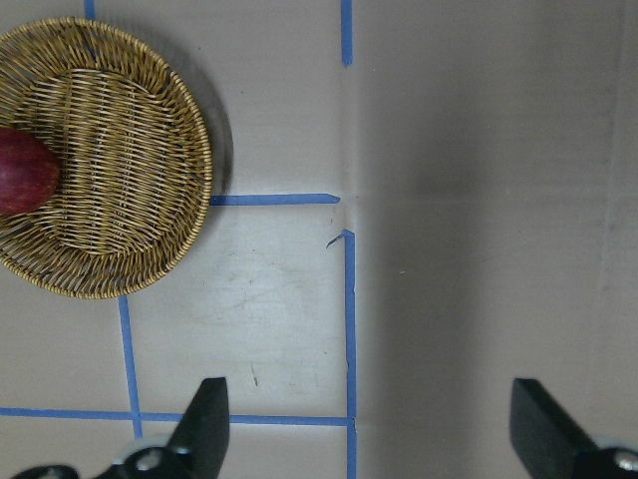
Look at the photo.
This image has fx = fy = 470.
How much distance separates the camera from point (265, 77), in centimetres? About 42.2 centimetres
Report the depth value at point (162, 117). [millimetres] About 434 millimetres
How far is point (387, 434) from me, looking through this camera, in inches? About 19.1 inches
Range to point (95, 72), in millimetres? About 430 millimetres
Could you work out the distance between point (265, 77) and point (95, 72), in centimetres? About 16.0 centimetres
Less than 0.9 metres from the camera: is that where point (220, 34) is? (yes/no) Yes
